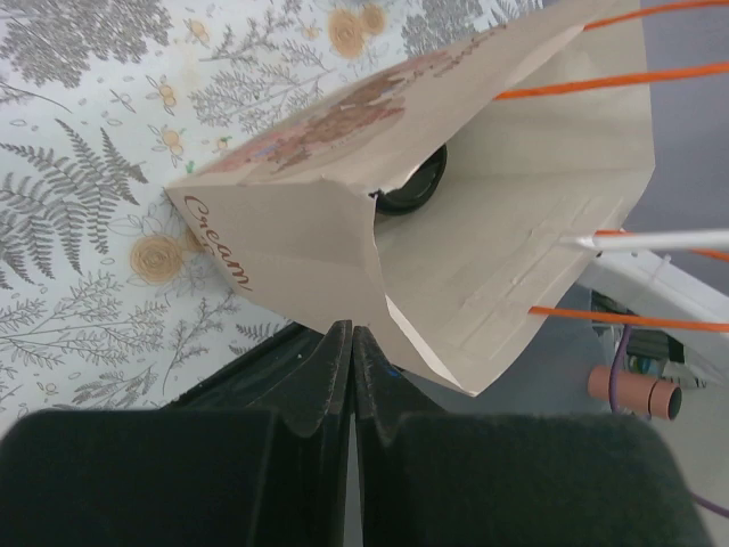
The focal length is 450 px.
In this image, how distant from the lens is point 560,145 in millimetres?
322

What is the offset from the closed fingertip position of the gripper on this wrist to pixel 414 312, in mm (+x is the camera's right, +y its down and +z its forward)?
(38, 4, 130)

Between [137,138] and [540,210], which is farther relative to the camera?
[137,138]

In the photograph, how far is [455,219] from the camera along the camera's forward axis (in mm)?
352

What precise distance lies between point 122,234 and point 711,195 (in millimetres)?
765

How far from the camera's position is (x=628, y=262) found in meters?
0.472

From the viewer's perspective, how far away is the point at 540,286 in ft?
0.852

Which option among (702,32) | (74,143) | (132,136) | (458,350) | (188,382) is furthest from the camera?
(702,32)

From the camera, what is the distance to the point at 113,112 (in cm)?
33.5

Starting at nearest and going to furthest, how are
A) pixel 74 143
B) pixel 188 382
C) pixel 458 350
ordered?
pixel 458 350 < pixel 74 143 < pixel 188 382

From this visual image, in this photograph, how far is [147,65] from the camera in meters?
0.346

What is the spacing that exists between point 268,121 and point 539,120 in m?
0.233

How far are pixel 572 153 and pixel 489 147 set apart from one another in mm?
64

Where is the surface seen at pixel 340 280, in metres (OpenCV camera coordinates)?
(-0.007, 0.001, 0.205)

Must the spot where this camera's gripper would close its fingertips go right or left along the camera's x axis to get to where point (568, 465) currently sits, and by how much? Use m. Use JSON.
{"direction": "right", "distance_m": 0.016}

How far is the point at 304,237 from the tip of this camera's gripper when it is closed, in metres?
0.073

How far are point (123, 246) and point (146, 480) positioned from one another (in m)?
0.361

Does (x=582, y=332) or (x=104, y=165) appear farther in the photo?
(x=582, y=332)

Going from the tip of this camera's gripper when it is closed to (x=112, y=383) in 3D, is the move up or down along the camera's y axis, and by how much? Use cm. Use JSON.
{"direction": "down", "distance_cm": 6.6}

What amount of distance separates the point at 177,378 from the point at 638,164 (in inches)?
15.39

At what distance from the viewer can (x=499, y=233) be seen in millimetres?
315

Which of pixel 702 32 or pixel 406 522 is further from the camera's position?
pixel 702 32

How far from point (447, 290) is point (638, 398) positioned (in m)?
0.672

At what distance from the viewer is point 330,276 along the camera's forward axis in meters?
0.211

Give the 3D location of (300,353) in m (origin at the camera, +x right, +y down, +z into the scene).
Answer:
(-0.056, 0.077, 0.454)

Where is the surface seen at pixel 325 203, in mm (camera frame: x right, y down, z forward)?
(-12, -30, 178)

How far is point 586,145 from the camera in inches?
12.32
